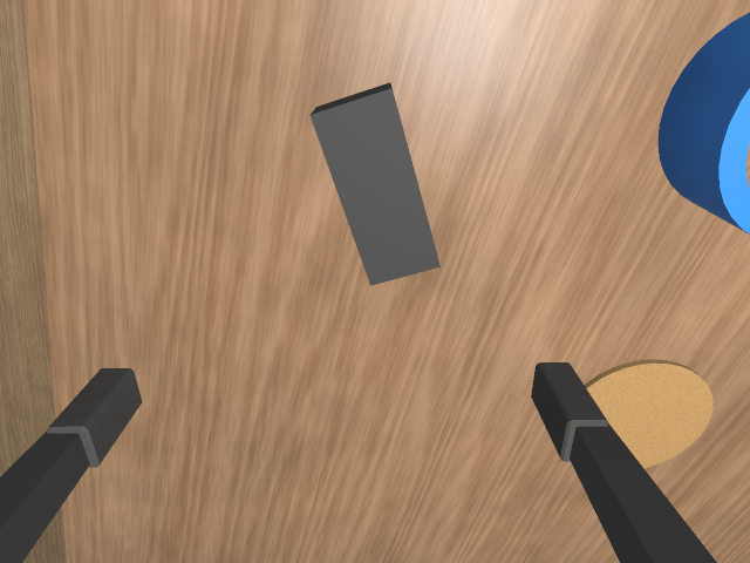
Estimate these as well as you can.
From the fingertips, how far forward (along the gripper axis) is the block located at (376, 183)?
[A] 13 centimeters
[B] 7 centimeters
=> [A] 13 centimeters
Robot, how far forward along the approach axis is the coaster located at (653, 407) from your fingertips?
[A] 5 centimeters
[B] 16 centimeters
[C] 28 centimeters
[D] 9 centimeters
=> [B] 16 centimeters
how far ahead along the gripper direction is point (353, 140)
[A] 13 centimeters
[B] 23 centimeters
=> [A] 13 centimeters
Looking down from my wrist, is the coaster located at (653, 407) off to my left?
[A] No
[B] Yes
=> [A] No
